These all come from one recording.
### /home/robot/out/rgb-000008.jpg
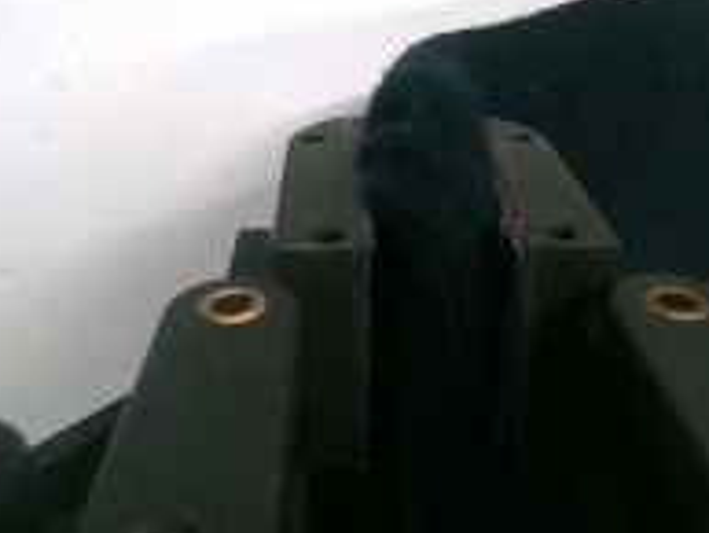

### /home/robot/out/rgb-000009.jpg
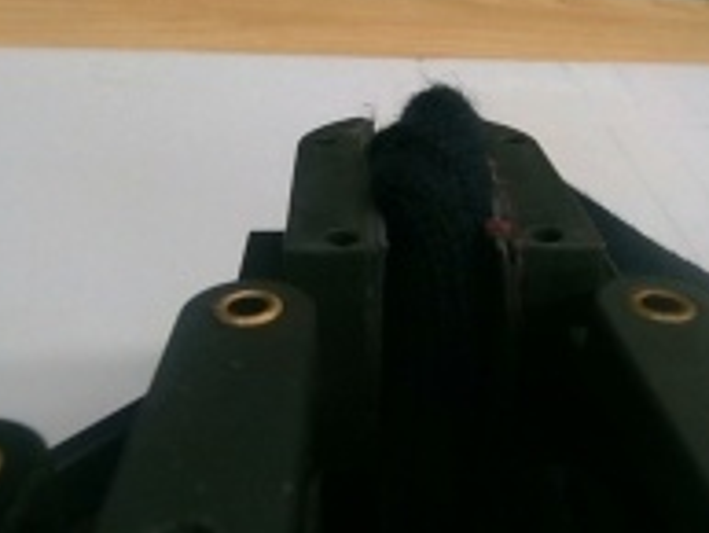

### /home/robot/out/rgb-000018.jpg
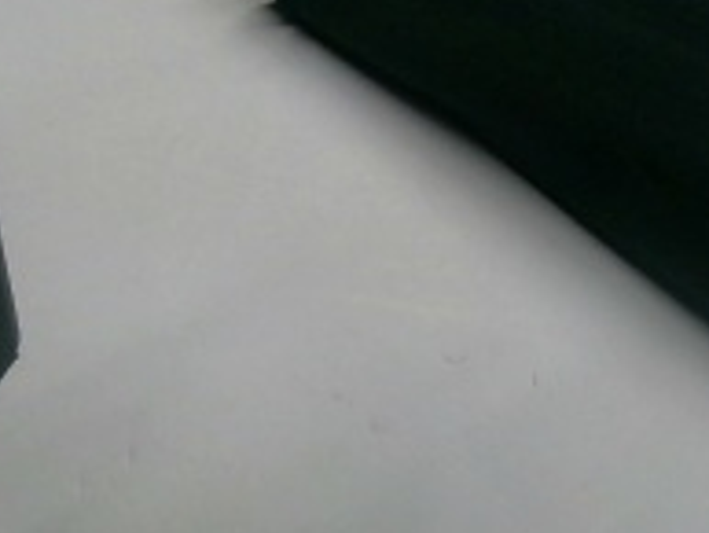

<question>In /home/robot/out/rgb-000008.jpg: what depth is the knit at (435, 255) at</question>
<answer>Looks like 88 mm.</answer>
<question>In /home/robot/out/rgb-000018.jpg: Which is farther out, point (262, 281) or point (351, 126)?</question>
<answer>That would be point (351, 126).</answer>
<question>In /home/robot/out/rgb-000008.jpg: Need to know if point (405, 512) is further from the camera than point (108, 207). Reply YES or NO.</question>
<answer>NO.</answer>
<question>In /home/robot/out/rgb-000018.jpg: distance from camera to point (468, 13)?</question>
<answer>Close to 222 mm.</answer>
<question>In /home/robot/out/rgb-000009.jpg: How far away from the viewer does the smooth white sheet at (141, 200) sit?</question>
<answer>I'd say 276 mm.</answer>
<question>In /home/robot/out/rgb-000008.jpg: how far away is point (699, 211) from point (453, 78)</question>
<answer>Estimated: 48 mm.</answer>
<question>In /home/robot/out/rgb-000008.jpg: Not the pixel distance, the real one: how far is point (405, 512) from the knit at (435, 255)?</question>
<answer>It's about 28 mm.</answer>
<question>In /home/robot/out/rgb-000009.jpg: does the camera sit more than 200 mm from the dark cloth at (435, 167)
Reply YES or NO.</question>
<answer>NO.</answer>
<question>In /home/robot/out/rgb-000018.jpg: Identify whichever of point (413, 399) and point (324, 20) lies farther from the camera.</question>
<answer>Point (324, 20) is deeper.</answer>
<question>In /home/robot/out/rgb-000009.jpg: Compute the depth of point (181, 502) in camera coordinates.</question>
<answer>Approximately 56 mm.</answer>
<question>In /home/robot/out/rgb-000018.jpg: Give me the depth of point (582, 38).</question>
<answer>Roughly 210 mm.</answer>
